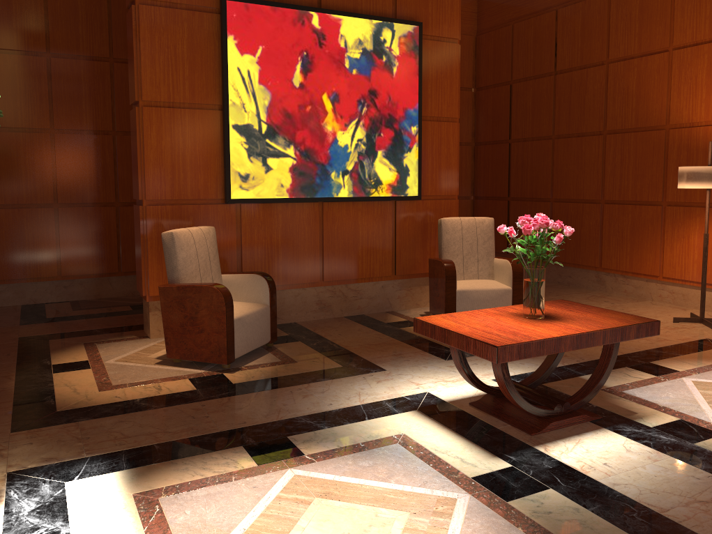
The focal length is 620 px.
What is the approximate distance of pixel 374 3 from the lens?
5.77 m

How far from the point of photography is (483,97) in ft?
29.3

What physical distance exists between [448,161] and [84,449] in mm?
4493

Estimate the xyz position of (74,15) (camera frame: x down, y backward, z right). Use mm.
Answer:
(-2704, -6545, -3031)

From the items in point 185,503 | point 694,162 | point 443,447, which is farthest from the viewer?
point 694,162

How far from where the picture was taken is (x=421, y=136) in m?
6.11

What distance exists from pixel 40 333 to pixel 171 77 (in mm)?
2509

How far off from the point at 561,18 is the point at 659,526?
22.0 ft

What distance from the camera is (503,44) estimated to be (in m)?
8.50

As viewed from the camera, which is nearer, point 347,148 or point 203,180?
point 203,180

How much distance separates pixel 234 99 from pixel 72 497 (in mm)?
3527

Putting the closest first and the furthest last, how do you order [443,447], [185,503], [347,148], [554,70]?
[185,503], [443,447], [347,148], [554,70]

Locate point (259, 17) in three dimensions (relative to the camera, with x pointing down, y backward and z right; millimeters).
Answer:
(-2144, -5219, -831)

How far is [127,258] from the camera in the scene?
7.11 m

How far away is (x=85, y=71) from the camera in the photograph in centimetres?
666

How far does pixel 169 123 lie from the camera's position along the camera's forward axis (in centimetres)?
505

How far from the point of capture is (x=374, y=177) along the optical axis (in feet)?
19.4

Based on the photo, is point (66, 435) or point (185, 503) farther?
point (66, 435)

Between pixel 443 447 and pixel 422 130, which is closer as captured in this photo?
pixel 443 447

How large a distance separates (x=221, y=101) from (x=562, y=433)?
3742 millimetres

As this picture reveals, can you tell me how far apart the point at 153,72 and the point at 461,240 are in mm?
3124

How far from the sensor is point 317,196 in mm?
5675

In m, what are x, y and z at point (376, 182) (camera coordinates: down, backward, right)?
(-0.82, -5.94, 0.20)
